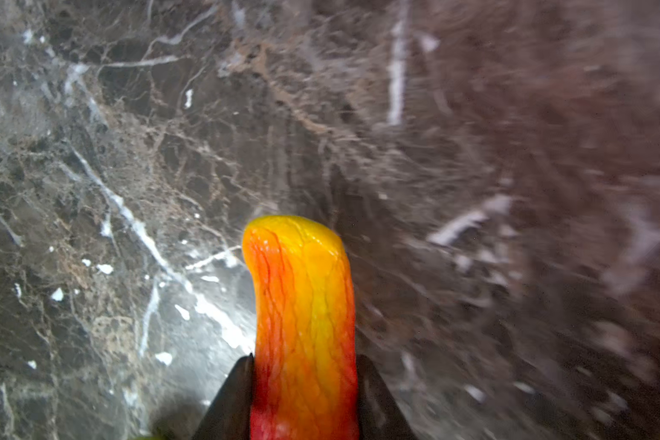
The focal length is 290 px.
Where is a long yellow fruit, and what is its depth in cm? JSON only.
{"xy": [305, 376], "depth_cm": 7.7}
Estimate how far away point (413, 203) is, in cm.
13.1
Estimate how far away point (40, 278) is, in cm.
15.3
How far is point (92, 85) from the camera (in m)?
0.159
